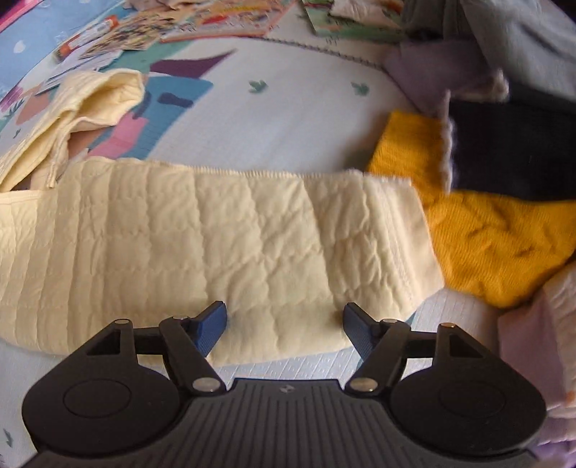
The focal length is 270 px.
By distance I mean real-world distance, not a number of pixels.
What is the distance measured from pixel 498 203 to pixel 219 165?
0.674ft

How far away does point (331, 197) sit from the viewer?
5.40 inches

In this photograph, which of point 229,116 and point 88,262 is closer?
point 88,262

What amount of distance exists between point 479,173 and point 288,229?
0.13 metres

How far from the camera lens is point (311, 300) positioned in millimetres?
124

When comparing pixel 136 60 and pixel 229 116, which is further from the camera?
pixel 136 60

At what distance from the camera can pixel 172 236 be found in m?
0.14

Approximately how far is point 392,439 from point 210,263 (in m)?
0.11

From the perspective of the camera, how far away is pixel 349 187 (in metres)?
0.14

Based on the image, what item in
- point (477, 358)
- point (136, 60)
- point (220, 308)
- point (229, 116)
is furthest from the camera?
point (136, 60)

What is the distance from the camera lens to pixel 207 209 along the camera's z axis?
0.460 ft

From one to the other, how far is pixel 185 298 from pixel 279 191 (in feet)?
0.25

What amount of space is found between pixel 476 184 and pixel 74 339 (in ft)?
0.93

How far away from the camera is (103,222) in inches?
6.13

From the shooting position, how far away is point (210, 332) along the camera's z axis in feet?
0.34

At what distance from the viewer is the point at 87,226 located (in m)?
0.15

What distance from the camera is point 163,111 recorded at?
0.23 metres

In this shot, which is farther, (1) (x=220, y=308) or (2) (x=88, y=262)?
(2) (x=88, y=262)

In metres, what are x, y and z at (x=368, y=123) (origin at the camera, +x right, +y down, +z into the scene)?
(0.072, -0.107, 0.210)

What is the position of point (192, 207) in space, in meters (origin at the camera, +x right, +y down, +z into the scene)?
(-0.052, -0.021, 0.142)

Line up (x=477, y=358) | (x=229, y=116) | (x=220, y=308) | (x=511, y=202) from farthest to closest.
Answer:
(x=229, y=116) → (x=511, y=202) → (x=220, y=308) → (x=477, y=358)

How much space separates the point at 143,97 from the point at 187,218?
0.709 feet

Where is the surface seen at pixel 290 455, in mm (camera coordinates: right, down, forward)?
(1, 36, 36)
